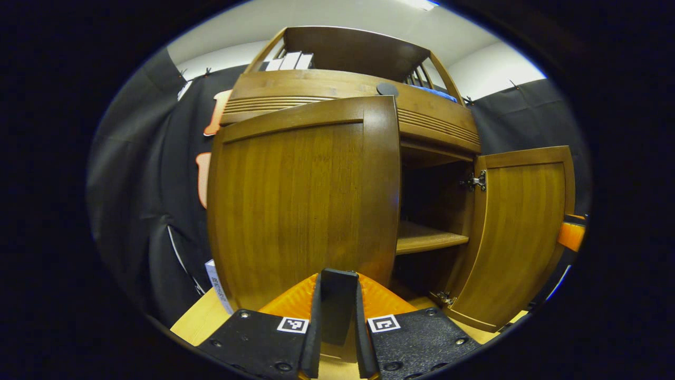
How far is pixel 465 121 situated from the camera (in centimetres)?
27.1

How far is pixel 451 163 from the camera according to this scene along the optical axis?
1.222ft

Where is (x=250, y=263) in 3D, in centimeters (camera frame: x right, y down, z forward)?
(-11.3, 10.5, 18.2)

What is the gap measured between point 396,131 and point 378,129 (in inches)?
0.67

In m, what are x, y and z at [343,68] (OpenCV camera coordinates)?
(0.029, -0.631, 0.565)

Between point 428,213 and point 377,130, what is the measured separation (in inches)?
17.05

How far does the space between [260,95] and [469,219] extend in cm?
51.7

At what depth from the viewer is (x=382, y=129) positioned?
5.85 inches

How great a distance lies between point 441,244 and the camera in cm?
28.3

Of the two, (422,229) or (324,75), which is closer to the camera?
(324,75)

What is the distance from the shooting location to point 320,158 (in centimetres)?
16.3

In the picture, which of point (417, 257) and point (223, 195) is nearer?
point (223, 195)

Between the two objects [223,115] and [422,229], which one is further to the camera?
[422,229]

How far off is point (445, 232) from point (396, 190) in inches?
13.41

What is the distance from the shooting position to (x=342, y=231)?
15.2 cm

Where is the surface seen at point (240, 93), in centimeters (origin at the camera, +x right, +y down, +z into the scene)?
(-16.8, -19.8, 21.1)

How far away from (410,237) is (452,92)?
47.4cm

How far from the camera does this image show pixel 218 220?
0.642 feet

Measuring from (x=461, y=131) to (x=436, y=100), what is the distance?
93mm

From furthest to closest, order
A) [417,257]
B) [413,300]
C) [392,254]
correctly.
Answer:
1. [417,257]
2. [413,300]
3. [392,254]

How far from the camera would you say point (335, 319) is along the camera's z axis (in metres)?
0.10

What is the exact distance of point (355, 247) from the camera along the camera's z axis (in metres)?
0.15

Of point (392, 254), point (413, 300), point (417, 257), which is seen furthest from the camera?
point (417, 257)
